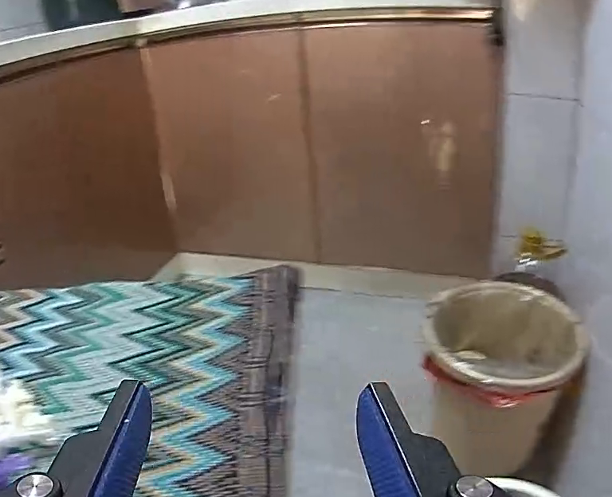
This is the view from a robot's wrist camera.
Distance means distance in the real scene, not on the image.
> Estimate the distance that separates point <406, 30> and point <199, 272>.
911 millimetres
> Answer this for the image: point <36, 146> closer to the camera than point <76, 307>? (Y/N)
N
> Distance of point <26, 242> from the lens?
902 millimetres
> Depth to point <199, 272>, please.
1468 millimetres
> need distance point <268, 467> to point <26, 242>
820 millimetres
